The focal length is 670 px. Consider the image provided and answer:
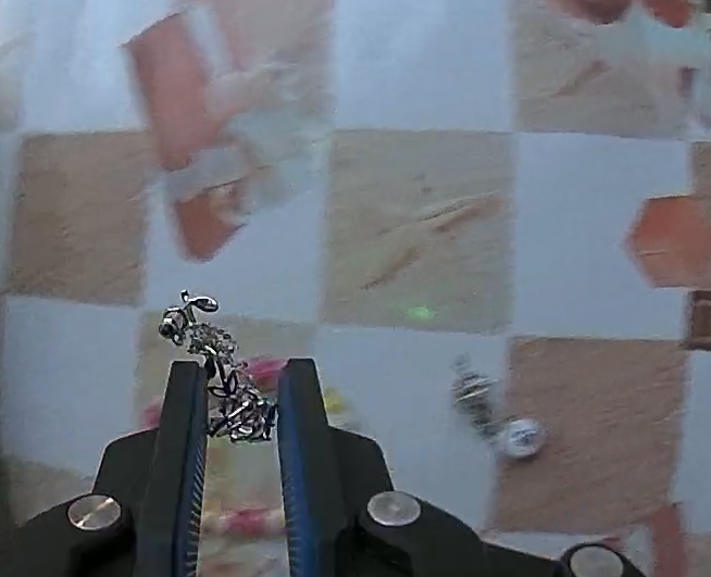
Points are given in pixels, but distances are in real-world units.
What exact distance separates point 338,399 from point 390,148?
0.281ft

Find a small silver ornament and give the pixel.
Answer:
(222, 383)

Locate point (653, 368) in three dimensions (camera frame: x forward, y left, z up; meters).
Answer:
(0.207, -0.100, -0.028)

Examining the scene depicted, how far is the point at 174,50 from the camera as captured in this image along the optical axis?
0.234m

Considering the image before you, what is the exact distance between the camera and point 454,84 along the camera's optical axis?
8.64 inches

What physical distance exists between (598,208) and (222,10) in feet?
0.503

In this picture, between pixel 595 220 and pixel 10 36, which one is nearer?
pixel 595 220

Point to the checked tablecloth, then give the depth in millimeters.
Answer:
(472, 82), 219 millimeters

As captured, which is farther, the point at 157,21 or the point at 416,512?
the point at 157,21

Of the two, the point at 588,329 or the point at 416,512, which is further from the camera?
the point at 588,329

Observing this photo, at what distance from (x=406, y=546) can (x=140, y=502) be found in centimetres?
3.5

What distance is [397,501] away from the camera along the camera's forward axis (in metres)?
0.084

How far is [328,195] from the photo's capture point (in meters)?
0.224

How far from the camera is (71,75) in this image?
239 mm

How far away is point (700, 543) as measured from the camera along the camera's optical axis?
7.96 inches

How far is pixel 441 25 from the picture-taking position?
0.724ft

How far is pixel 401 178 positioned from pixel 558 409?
93 mm

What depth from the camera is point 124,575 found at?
7.1 centimetres

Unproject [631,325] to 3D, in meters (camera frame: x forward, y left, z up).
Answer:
(0.209, -0.092, -0.014)
